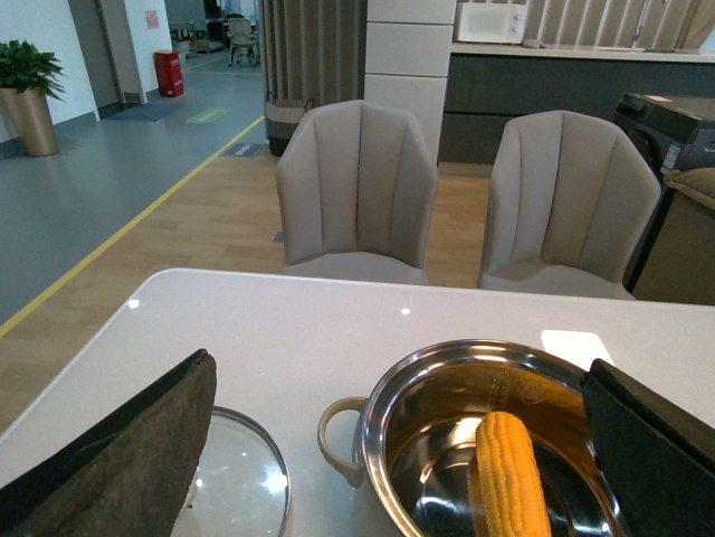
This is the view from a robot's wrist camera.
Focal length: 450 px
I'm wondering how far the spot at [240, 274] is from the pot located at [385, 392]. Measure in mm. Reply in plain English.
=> The distance is about 503 mm.
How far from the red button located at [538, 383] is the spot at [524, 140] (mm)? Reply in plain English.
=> I don't see the red button anywhere in the frame.
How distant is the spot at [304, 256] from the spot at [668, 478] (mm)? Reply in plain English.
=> Roughly 1397 mm.
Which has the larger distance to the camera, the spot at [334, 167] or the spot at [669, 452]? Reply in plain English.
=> My answer is the spot at [334, 167].
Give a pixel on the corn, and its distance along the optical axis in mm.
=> [513, 476], 336 mm
